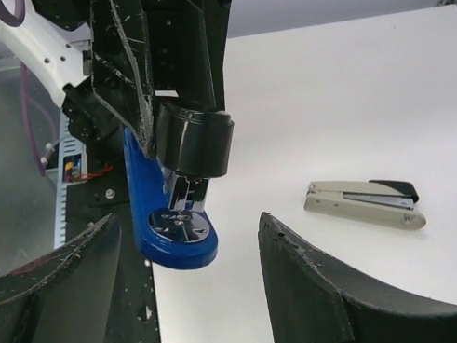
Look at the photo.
What's the actual width across the grey stapler?
5.8 cm
How far does the grey stapler extend at its longest?
13.8 cm
Compute the depth of the grey stapler in camera coordinates.
48.9 cm
